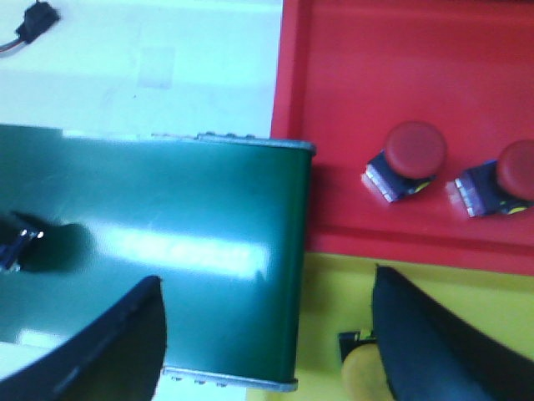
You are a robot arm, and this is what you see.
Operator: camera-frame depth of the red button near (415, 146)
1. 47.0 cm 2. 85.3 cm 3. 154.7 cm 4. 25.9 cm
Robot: 4
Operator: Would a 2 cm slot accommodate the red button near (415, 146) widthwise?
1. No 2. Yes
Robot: 1
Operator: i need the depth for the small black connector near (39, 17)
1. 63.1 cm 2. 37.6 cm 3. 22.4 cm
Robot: 2
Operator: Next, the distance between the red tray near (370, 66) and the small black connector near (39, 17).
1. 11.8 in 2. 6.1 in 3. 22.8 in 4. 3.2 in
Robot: 1
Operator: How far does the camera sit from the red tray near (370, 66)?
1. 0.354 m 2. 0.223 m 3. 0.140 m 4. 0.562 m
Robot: 1
